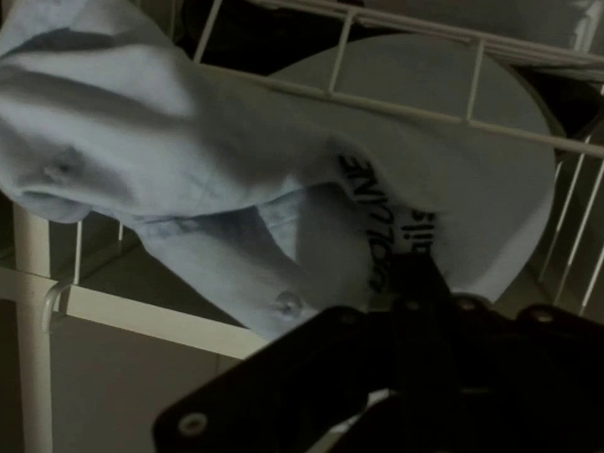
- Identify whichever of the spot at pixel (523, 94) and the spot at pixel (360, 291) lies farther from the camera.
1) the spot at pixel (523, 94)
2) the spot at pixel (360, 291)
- 1
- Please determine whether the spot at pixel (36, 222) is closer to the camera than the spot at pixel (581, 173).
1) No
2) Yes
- 2
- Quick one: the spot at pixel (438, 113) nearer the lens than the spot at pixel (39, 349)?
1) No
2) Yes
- 2
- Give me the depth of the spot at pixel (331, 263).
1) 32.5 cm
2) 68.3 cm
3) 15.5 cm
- 3
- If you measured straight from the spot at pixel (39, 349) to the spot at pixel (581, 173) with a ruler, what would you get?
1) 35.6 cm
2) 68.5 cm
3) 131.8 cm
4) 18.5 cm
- 1
